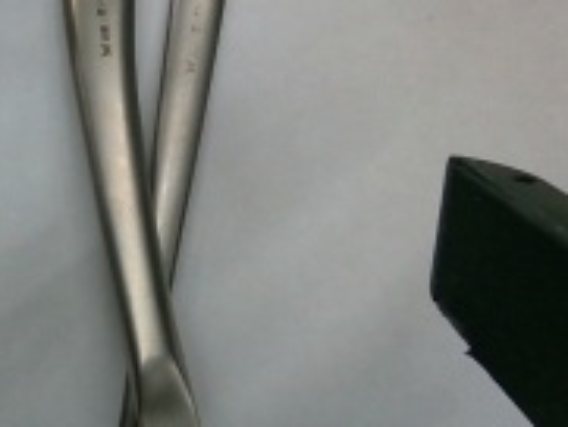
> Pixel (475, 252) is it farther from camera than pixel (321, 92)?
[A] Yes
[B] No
[B]
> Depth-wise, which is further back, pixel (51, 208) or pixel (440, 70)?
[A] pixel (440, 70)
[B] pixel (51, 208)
[A]
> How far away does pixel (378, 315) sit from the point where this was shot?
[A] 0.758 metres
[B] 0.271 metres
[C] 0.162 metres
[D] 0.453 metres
[C]
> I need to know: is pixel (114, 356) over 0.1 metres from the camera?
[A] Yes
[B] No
[A]
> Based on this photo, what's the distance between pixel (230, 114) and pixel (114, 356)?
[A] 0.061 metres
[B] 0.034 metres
[A]
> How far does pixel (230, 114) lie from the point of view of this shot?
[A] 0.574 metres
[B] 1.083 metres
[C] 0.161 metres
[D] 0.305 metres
[C]
